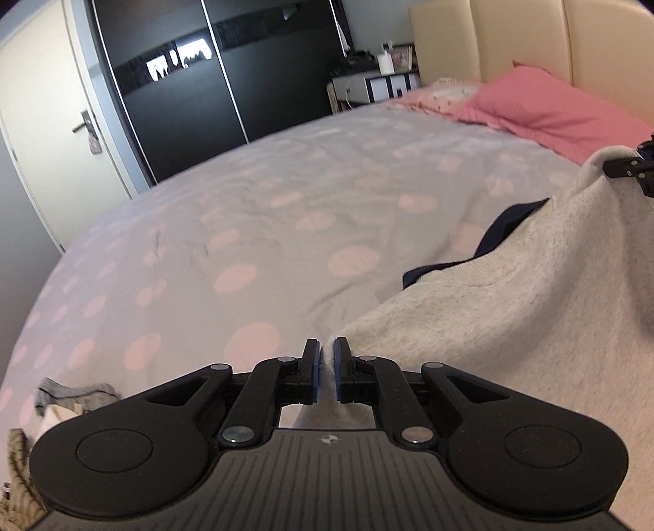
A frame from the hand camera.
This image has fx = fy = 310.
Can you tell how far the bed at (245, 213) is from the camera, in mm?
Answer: It's roughly 646mm from the lens.
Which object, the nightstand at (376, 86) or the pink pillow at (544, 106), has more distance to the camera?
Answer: The nightstand, it's more distant.
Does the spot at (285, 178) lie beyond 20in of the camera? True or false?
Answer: true
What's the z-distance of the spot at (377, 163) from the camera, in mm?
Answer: Its depth is about 699mm.
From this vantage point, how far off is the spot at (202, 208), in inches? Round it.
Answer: Close to 29in.
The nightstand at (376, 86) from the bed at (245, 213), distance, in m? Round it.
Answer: ~1.26m
